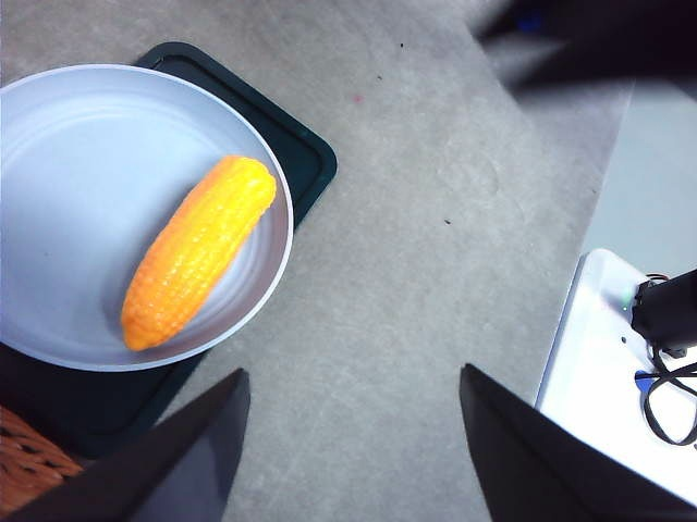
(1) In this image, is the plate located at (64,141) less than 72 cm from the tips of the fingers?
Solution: Yes
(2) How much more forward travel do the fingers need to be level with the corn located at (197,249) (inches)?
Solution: ~6.6 in
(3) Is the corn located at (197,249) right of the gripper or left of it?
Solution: Left
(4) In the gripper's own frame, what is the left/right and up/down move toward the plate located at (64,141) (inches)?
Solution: Left 7.5 in and up 1.2 in
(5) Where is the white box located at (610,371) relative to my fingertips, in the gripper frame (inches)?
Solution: Right 8.5 in, down 6.6 in and forward 10.4 in
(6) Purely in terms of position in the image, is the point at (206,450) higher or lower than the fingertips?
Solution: Lower
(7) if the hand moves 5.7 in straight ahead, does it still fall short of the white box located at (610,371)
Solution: Yes
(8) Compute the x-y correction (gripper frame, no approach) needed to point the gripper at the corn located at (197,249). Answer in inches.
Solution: Left 3.7 in and down 0.9 in
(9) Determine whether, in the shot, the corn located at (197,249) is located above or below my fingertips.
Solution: Above
